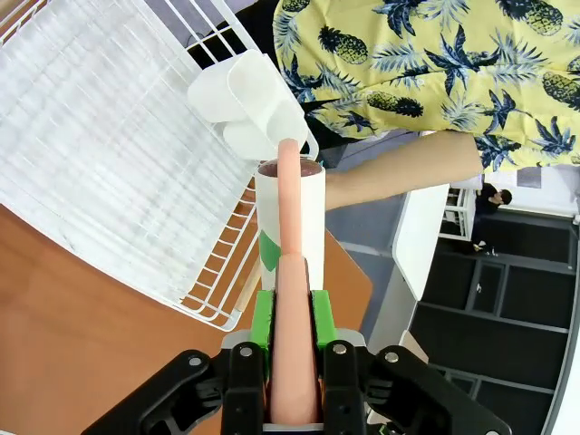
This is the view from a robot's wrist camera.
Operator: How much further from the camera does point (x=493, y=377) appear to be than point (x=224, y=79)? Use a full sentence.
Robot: The distance from the camera to point (x=493, y=377) exceeds that to point (x=224, y=79) by 326 centimeters.
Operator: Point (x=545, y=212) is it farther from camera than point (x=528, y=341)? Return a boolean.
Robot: True
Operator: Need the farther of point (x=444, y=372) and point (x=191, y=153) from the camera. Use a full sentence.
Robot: Checking point (x=444, y=372) against point (x=191, y=153), the farther from the camera turns out to be point (x=444, y=372).
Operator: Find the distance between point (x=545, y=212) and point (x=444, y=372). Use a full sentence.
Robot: Measured point to point, point (x=545, y=212) and point (x=444, y=372) are 298 centimeters apart.
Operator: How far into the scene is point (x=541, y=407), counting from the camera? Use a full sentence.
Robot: The range from the camera to point (x=541, y=407) is 294 centimeters.
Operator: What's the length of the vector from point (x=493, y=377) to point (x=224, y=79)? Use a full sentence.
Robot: From point (x=493, y=377) to point (x=224, y=79) it is 495 centimeters.
